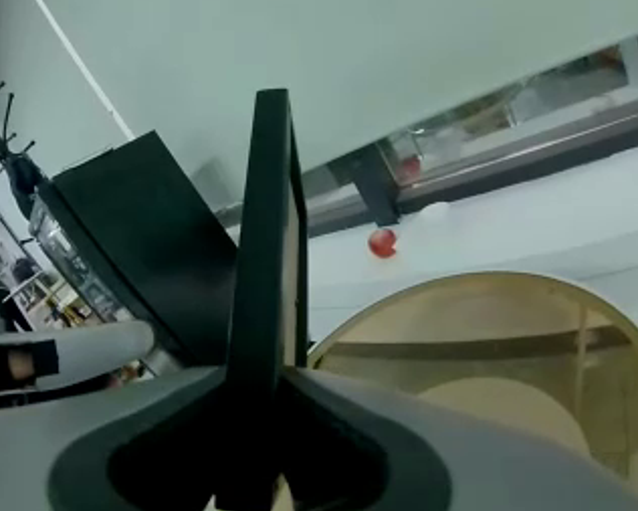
What's the distance between the point at column 372, row 295 and the point at column 126, row 148 (inches)? -> About 31.2in, straight-line.
Distance of the point at column 532, row 251 from the lens (inches)? -> Its depth is about 23.9in.
I need the actual distance from the point at column 477, row 192 to the point at column 200, row 150, not the on-screen one. Report lengths in inches. -> Roughly 36.6in in a straight line.
If I'm looking through this camera, how far away is the point at column 200, row 150 (inches)? -> It's 40.1in away.
